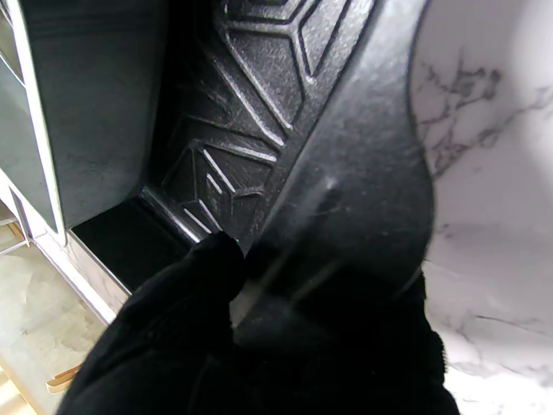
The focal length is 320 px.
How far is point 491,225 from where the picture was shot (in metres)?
0.112

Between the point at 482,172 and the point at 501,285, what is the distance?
4.5cm

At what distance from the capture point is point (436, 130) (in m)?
0.109

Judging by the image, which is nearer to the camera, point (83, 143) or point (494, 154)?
point (494, 154)

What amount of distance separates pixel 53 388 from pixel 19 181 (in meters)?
0.597

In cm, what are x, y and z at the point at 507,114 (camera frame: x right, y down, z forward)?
(6.7, -2.7, 9.7)

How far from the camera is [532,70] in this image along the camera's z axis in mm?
90

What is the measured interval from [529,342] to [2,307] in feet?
2.846

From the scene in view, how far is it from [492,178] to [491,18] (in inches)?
1.81

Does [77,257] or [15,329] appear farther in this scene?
[15,329]

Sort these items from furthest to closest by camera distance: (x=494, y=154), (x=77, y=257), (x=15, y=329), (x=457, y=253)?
(x=15, y=329) > (x=77, y=257) > (x=457, y=253) > (x=494, y=154)

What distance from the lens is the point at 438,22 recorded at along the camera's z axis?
0.096 metres

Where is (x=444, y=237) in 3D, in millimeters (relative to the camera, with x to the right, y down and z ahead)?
(64, 12, 123)

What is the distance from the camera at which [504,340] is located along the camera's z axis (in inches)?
5.05

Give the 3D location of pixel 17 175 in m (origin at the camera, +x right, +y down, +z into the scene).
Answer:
(-0.175, -0.022, 0.201)

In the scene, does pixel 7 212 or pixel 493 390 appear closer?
pixel 493 390

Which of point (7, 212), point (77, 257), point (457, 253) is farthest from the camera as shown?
point (7, 212)

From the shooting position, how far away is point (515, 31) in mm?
88

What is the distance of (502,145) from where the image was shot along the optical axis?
0.101m

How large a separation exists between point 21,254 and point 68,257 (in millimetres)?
382

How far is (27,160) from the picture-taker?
0.210 m

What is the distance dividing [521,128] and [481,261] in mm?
49

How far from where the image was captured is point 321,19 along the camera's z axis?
9.9 centimetres
